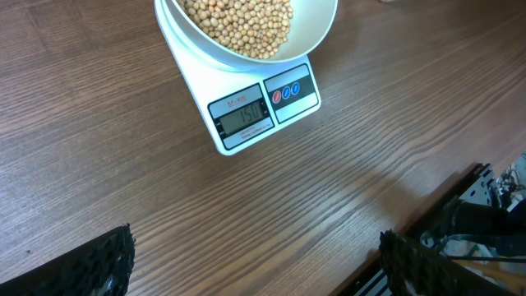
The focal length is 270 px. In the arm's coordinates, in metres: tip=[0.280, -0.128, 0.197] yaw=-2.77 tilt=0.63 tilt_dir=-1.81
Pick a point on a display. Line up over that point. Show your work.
Display: at (240, 119)
Spot straight below the gripper: (187, 187)
Error right in the image ≈ 0.053 m
Error up in the image ≈ 0.076 m
Image right, in the arm's axes = (cos(yaw), sin(yaw)) = (cos(-2.77), sin(-2.77)) = (-0.932, -0.363)
Image up, in the arm's axes = (-sin(yaw), cos(yaw)) = (0.363, -0.932)
Move = error right × image right + error up × image up = 0.053 × (-0.932, -0.363) + 0.076 × (0.363, -0.932) = (-0.022, -0.090) m
Goal = tip + move = (0.280, -0.128) + (-0.022, -0.090) = (0.258, -0.218) m
Distance to move = √((-0.022)² + (-0.090)²) = 0.093 m
Lined up to begin with (within 0.02 m)? 0.093 ≥ 0.02, so no
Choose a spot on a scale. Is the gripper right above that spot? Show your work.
Scale: at (252, 99)
Spot straight below the gripper: (187, 187)
Error right in the image ≈ 0.067 m
Error up in the image ≈ 0.098 m
Image right, in the arm's axes = (cos(yaw), sin(yaw)) = (cos(-2.77), sin(-2.77)) = (-0.932, -0.363)
Image up, in the arm's axes = (-sin(yaw), cos(yaw)) = (0.363, -0.932)
Move = error right × image right + error up × image up = 0.067 × (-0.932, -0.363) + 0.098 × (0.363, -0.932) = (-0.027, -0.116) m
Goal = tip + move = (0.280, -0.128) + (-0.027, -0.116) = (0.253, -0.244) m
Distance to move = √((-0.027)² + (-0.116)²) = 0.119 m
Lined up (within 0.02 m)? 0.119 ≥ 0.02, so no
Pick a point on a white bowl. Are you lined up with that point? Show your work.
White bowl: at (315, 11)
Spot straight below the gripper: (187, 187)
Error right in the image ≈ 0.113 m
Error up in the image ≈ 0.182 m
Image right, in the arm's axes = (cos(yaw), sin(yaw)) = (cos(-2.77), sin(-2.77)) = (-0.932, -0.363)
Image up, in the arm's axes = (-sin(yaw), cos(yaw)) = (0.363, -0.932)
Move = error right × image right + error up × image up = 0.113 × (-0.932, -0.363) + 0.182 × (0.363, -0.932) = (-0.039, -0.211) m
Goal = tip + move = (0.280, -0.128) + (-0.039, -0.211) = (0.241, -0.339) m
Distance to move = √((-0.039)² + (-0.211)²) = 0.215 m
Lined up (within 0.02 m)? 0.215 ≥ 0.02, so no
